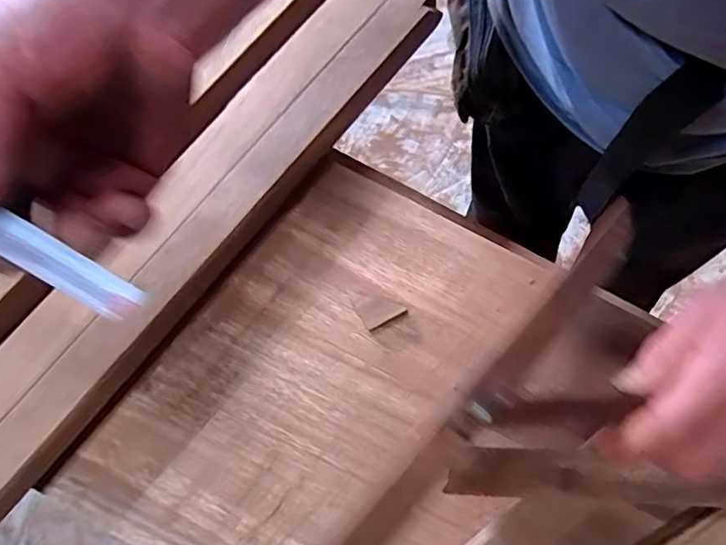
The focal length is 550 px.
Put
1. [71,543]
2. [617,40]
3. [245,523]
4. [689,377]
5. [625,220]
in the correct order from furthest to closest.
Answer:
[71,543] > [245,523] > [617,40] > [625,220] > [689,377]

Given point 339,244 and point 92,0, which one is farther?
point 339,244

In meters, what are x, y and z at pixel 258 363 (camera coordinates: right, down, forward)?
(-0.069, 0.066, 0.404)

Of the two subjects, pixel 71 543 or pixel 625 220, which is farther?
pixel 71 543

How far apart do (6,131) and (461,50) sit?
38.0 cm

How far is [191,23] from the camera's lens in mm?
268

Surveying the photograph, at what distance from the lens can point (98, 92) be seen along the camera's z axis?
9.79 inches

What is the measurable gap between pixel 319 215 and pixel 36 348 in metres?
0.20

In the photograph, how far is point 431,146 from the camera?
131.5 cm

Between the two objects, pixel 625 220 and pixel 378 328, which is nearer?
pixel 625 220

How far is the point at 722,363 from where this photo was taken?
0.22m

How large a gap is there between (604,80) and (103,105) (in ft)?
1.01

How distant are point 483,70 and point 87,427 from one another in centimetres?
41.2

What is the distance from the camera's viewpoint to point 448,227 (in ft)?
1.35

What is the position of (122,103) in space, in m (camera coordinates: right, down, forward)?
(-0.096, -0.070, 0.256)

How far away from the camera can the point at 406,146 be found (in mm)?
1325

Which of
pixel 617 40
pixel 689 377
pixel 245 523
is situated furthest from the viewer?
pixel 245 523

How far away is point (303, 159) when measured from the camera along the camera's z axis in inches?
16.37

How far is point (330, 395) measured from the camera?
391 millimetres

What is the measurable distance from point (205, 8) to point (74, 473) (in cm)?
31.0

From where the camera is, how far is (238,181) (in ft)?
1.35

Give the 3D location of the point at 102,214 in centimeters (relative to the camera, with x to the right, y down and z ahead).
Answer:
(-10.3, -2.2, 25.0)

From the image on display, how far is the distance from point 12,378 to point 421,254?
28.0cm
